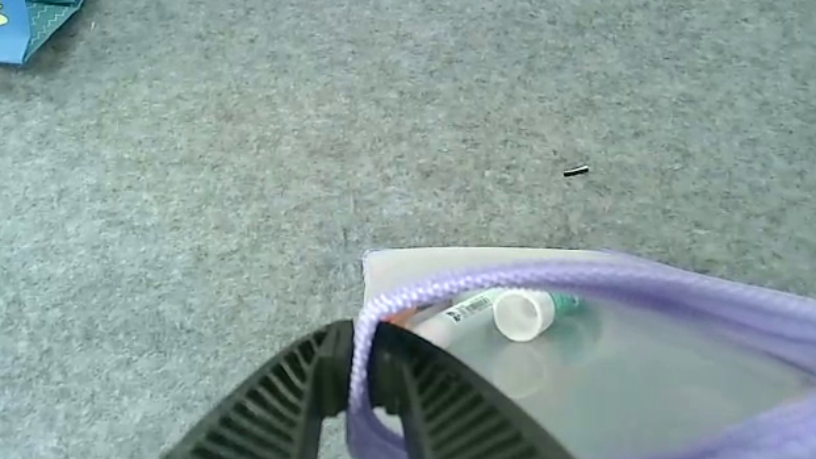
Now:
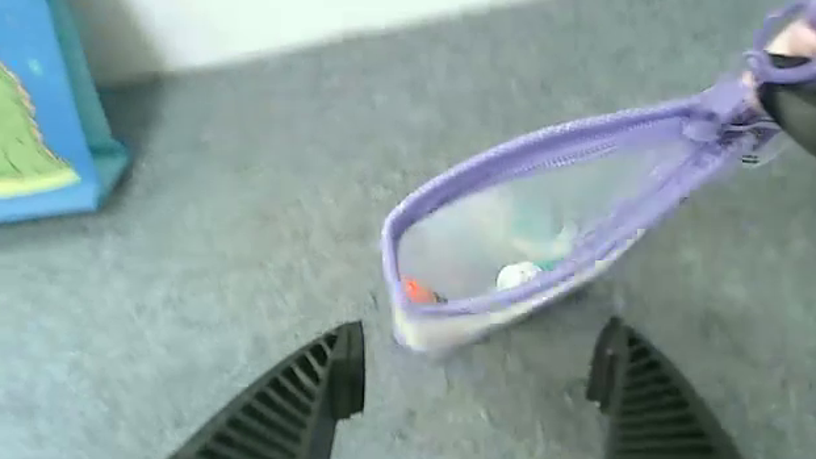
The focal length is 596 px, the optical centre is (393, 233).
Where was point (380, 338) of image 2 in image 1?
[343, 282]
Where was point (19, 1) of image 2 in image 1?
out of view
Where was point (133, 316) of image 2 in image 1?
[50, 200]
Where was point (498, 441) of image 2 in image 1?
hidden
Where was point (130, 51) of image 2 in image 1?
out of view
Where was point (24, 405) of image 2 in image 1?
out of view
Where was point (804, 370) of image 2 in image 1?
out of view
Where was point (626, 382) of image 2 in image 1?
on the gripper
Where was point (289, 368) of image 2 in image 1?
on the gripper
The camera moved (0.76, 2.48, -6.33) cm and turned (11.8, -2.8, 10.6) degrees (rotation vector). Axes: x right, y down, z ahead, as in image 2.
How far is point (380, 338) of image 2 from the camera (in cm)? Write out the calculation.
Same point in image 1: (343, 282)
Lens distortion: small
Corrected for the turn = (343, 282) rotated by (-11.8, 2.8, -10.6) degrees = (393, 415)
Parallax in y = 415 - 338 = 77 px
Pixels from centre = 415 - 233 = 182 px
Depth = (focal length · move down - pixels from centre · move ahead) / parallax = (596 · 2.48 - 182 · (-6.33)) / 77 = (1478.08 - (-1152.06)) / 77 = 2630.14 / 77 = 34.2 cm
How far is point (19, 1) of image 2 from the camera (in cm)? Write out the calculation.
Same point in image 1: out of view, so can't triangulate
Depth ≈ 38.3 cm
